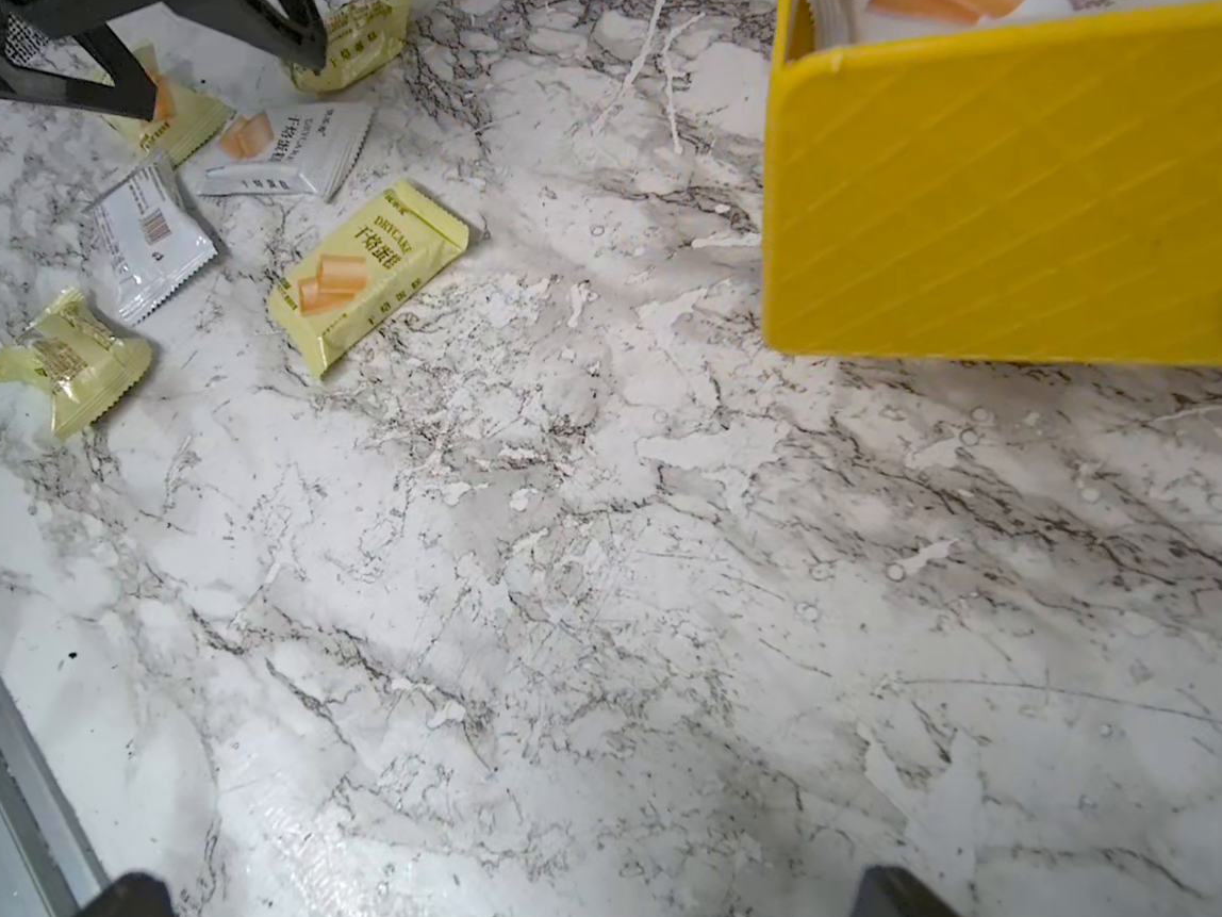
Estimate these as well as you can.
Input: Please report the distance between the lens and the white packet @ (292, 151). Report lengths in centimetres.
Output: 37.7 centimetres
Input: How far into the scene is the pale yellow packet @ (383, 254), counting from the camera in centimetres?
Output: 30.4 centimetres
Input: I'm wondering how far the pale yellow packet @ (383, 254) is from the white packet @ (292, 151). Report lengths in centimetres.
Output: 12.0 centimetres
